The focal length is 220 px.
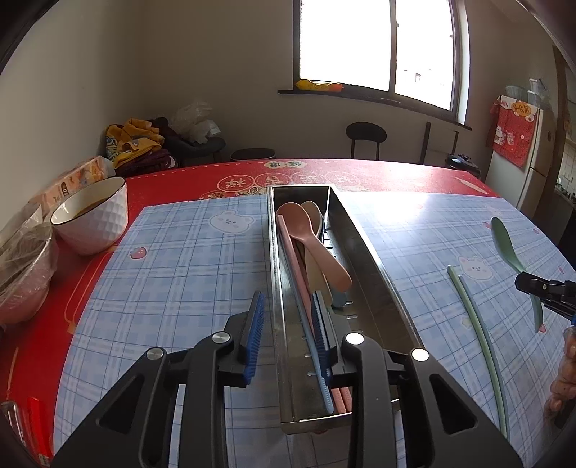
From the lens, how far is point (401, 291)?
0.664ft

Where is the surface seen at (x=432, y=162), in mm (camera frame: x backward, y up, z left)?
(-1341, 584, -1105)

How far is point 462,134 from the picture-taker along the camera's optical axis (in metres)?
1.212

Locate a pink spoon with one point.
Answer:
(306,230)

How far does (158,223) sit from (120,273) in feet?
0.361

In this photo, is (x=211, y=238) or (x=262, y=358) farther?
(x=211, y=238)

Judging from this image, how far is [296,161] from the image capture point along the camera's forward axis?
20.75 inches

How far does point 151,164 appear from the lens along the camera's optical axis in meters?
0.604

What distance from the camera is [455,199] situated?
1.294 ft

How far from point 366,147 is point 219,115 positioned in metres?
0.872

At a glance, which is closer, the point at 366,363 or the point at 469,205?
the point at 366,363

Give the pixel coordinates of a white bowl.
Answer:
[93, 220]

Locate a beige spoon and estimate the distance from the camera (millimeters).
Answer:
[316,216], 262 millimeters

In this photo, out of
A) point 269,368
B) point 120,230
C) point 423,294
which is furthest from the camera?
point 120,230

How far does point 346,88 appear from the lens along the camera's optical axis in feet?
3.380

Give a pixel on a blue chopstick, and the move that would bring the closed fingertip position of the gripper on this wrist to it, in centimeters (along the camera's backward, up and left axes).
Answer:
[324, 393], offset (0.6, -7.1, -2.7)

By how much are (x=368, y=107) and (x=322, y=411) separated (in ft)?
4.639

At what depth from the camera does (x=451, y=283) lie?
204 millimetres

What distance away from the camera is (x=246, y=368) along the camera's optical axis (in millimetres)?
68

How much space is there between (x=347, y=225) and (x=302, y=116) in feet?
3.542

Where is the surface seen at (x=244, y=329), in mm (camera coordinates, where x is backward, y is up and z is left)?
(-84, -36, 17)
